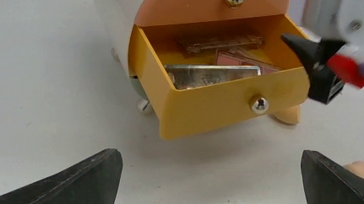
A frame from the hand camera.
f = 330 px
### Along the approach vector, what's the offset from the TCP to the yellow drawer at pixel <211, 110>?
15.5 cm

